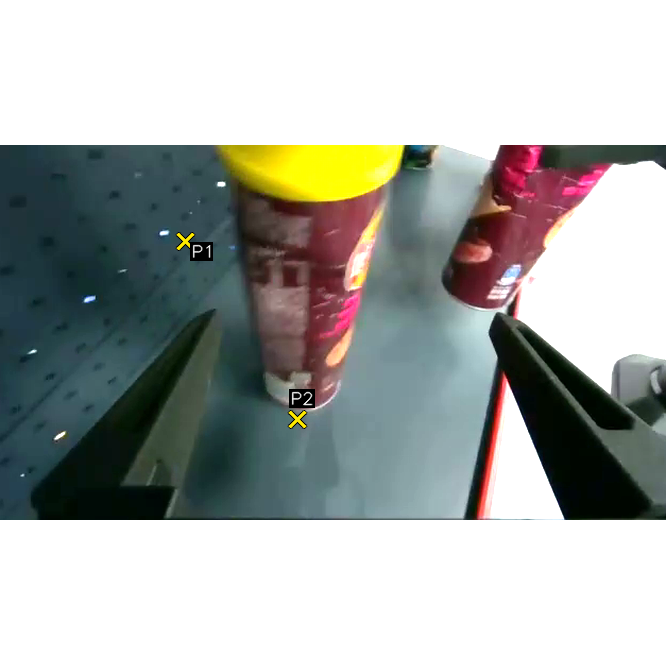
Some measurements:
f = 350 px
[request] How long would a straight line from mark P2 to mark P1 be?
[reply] 17.0 centimetres
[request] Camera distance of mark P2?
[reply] 26.6 centimetres
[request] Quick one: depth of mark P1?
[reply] 28.4 centimetres
